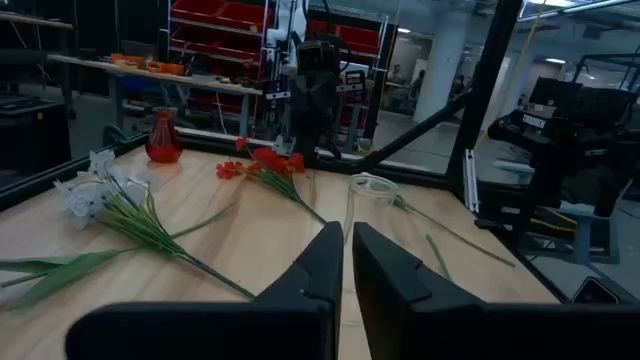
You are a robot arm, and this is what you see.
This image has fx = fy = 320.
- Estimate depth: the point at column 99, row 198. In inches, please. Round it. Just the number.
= 16
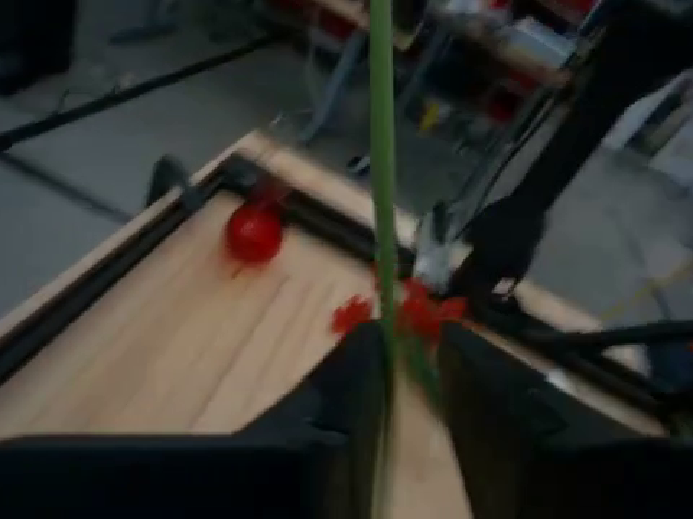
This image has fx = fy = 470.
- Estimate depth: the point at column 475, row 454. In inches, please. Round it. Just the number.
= 3
